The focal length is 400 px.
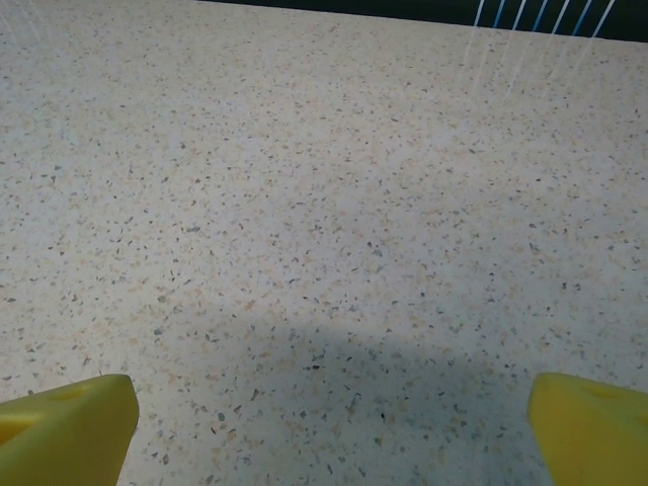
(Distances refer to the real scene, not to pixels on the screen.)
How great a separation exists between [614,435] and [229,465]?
12.9cm

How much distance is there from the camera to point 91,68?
32.1cm

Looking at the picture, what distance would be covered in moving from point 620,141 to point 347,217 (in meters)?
0.201

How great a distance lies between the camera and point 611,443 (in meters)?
0.068

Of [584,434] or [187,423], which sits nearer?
[584,434]

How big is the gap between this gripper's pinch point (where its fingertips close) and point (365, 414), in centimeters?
7.7

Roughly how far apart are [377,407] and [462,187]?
14.2 centimetres

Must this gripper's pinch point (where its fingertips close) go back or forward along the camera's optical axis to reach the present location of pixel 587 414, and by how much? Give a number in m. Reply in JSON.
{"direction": "back", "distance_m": 0.019}

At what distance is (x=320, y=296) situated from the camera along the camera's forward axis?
194mm

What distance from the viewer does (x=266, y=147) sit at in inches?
10.29

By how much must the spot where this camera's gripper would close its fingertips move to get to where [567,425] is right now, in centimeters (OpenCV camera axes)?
(4.8, 0.2, -1.3)

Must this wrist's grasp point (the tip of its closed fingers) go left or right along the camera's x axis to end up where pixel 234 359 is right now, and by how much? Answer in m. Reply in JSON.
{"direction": "left", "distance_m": 0.041}

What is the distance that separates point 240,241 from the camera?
0.214m

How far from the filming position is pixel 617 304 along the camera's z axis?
19.2 centimetres

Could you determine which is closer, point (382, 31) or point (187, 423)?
point (187, 423)

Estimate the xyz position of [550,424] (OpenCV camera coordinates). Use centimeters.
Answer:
(4.9, 3.9, 8.6)

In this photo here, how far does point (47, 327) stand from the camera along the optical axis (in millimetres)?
183

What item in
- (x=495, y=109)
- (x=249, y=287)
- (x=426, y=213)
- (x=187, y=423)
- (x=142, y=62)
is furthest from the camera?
(x=142, y=62)

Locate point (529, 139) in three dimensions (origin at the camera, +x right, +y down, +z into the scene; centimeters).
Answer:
(13.9, -7.3, 26.8)

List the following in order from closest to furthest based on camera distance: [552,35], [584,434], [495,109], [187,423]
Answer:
[584,434] < [187,423] < [495,109] < [552,35]

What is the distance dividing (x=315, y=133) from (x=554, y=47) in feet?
0.795

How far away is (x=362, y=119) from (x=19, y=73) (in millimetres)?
278

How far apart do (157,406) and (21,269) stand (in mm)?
110

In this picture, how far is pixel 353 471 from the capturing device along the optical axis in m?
0.148

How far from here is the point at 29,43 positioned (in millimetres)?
345

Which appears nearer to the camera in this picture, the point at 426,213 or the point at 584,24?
the point at 426,213

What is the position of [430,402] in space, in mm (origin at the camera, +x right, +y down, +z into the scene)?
(44, 65, 164)
